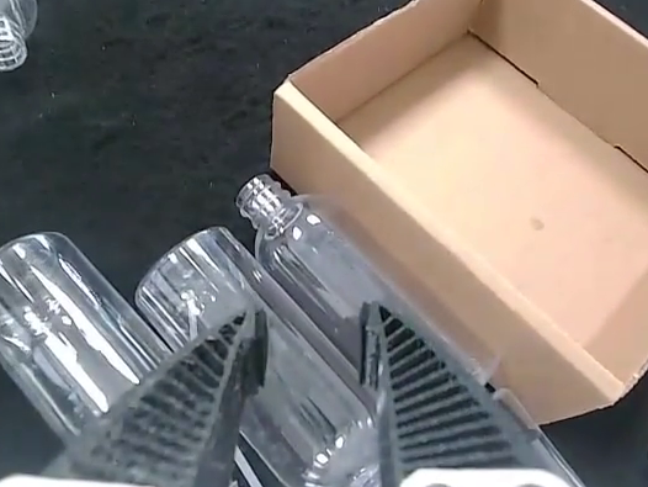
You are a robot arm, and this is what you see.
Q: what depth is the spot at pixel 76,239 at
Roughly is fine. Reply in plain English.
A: The camera's distance to the spot at pixel 76,239 comes out to 23 cm.
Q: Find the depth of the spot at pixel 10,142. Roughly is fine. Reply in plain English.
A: The photo places the spot at pixel 10,142 at a depth of 25 cm.
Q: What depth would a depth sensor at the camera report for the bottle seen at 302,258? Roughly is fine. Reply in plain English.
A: The z-distance from the camera to the bottle seen at 302,258 is 21 cm.
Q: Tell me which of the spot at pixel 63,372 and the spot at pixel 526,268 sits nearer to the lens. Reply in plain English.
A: Of the spot at pixel 63,372 and the spot at pixel 526,268, the lower depth value goes to the spot at pixel 63,372.
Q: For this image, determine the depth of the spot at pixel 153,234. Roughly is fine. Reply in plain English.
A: The z-distance from the camera to the spot at pixel 153,234 is 24 cm.
